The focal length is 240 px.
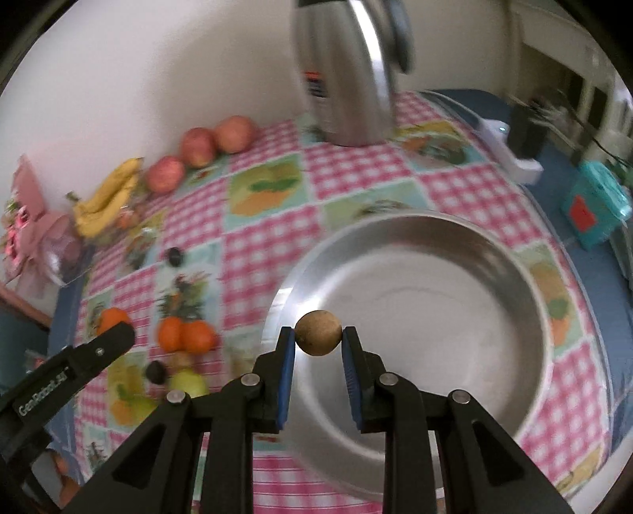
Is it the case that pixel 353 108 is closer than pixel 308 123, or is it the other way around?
pixel 353 108

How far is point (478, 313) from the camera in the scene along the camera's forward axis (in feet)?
0.568

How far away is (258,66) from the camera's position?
0.300 m

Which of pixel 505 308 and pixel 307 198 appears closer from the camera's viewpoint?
pixel 505 308

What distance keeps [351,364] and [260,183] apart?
289 mm

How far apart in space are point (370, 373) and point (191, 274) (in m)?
0.264

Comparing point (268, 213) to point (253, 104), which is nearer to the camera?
point (268, 213)

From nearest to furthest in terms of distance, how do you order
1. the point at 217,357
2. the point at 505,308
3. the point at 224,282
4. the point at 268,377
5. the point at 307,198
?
the point at 268,377, the point at 505,308, the point at 217,357, the point at 224,282, the point at 307,198

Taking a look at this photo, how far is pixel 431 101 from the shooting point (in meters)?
0.328

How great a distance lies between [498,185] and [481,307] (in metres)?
0.167

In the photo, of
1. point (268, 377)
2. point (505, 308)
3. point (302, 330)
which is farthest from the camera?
point (505, 308)

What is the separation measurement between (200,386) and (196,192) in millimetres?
301

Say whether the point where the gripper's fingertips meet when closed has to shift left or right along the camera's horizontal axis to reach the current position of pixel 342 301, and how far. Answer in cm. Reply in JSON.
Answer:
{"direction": "right", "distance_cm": 2.3}

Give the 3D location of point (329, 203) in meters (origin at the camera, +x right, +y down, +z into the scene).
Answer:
(0.016, -0.078, 0.266)

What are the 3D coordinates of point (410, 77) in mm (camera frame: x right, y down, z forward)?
(186, -383, 335)

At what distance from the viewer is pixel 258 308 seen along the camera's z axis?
0.757 ft

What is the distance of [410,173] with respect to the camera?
25.9cm

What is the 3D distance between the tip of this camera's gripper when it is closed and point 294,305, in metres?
0.075

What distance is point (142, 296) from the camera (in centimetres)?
28.5

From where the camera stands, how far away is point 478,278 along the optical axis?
18.2 cm

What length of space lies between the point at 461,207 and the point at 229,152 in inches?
14.56

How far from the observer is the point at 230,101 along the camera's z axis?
1.132ft

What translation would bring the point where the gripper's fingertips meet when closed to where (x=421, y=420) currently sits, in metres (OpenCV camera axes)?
(0.028, 0.004, -0.076)

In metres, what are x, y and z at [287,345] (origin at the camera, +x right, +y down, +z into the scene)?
(-0.012, 0.032, 0.101)

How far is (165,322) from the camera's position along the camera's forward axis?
8.48 inches

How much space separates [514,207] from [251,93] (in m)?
0.448

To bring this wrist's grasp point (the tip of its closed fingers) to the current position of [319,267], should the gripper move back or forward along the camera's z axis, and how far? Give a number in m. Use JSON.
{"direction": "forward", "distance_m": 0.079}
